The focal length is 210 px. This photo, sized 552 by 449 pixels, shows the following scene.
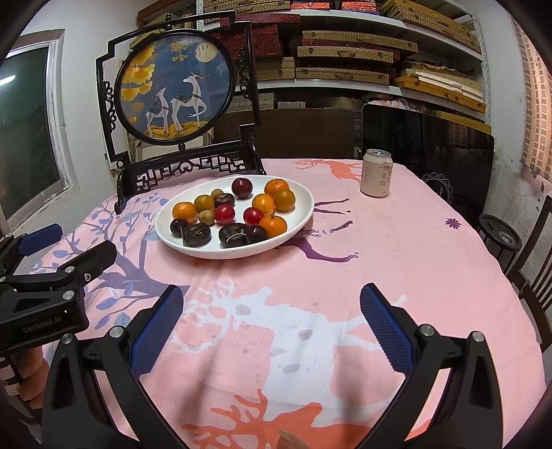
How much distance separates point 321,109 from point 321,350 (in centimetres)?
115.3

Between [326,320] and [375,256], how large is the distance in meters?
0.117

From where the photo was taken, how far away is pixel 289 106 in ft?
3.559

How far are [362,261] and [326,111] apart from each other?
1027 mm

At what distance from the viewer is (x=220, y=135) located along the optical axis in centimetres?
118.7

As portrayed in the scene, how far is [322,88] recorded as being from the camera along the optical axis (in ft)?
3.396

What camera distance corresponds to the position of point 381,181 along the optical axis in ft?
1.242

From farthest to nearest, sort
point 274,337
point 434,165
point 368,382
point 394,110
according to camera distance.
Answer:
1. point 434,165
2. point 394,110
3. point 274,337
4. point 368,382

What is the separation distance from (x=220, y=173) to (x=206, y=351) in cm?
46.8

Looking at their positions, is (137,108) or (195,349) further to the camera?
(137,108)

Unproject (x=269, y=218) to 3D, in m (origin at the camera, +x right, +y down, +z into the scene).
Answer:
(-0.005, -0.010, 0.278)

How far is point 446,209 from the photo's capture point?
33.0cm

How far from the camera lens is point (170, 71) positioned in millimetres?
361

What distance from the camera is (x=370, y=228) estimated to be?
305mm

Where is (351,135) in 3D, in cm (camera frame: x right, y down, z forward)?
(43.3, -49.2, 104.0)

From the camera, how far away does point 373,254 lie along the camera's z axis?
0.257 m

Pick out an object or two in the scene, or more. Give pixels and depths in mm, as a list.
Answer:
- pink patterned cloth (397,262): 238 mm

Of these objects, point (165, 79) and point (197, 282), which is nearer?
point (197, 282)
